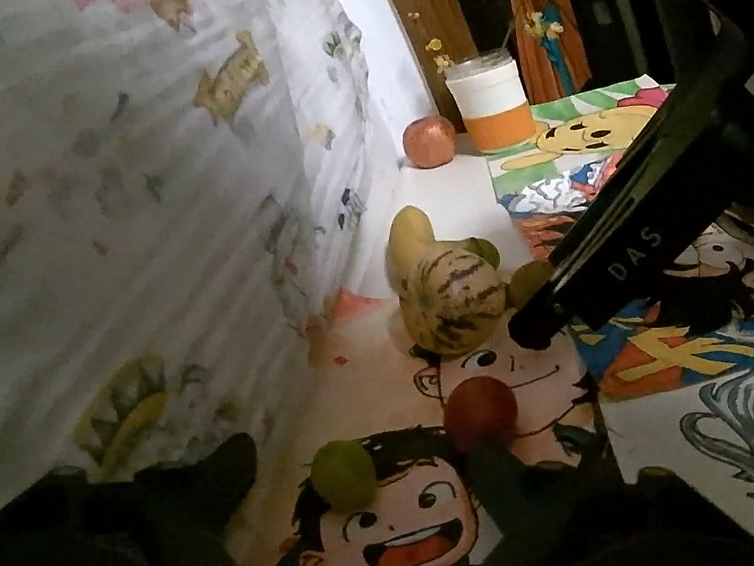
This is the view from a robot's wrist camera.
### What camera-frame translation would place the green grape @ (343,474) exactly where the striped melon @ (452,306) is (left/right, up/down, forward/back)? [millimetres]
right by 48 mm, up by 64 mm and forward by 41 mm

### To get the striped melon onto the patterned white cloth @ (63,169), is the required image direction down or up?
up

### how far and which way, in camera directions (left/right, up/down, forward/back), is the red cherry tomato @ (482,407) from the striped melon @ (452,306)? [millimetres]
right by 4 mm, down by 39 mm and back by 42 mm

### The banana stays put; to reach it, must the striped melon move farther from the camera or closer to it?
farther

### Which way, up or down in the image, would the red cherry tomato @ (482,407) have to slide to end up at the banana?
up

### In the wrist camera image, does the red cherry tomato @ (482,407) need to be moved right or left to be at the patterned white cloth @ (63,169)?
left

